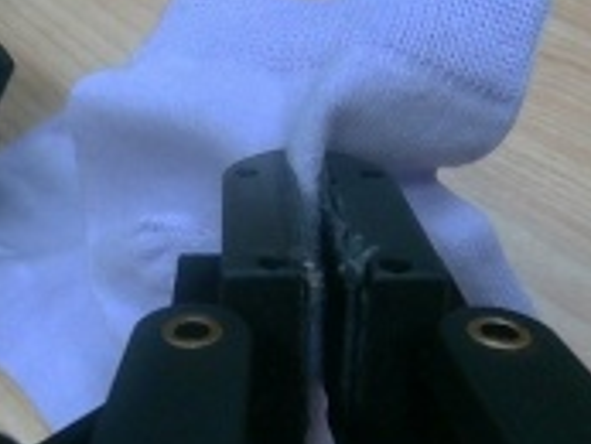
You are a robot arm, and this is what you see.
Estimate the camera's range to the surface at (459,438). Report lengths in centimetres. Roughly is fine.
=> about 7 centimetres
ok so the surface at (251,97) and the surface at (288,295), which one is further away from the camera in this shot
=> the surface at (251,97)
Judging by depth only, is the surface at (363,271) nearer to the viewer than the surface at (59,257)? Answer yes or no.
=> yes
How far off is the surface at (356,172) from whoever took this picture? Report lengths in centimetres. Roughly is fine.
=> about 9 centimetres
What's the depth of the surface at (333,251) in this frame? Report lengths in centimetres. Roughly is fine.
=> about 9 centimetres
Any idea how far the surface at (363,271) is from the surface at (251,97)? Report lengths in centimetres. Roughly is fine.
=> about 3 centimetres
